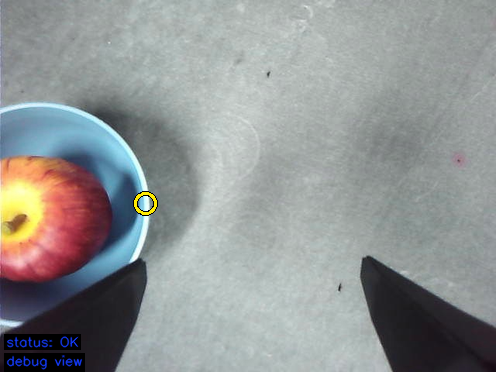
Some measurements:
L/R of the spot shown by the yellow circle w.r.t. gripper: left
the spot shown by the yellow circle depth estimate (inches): 7.6
